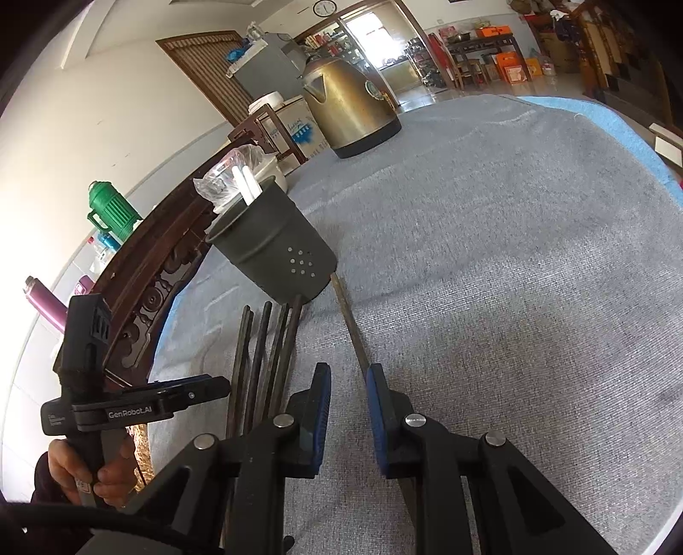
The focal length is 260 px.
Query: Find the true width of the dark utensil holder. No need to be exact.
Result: Edge to edge, the dark utensil holder spans 0.07 m.
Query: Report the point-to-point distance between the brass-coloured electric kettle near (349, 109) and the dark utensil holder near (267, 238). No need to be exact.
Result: The distance separating the brass-coloured electric kettle near (349, 109) and the dark utensil holder near (267, 238) is roughly 0.36 m.
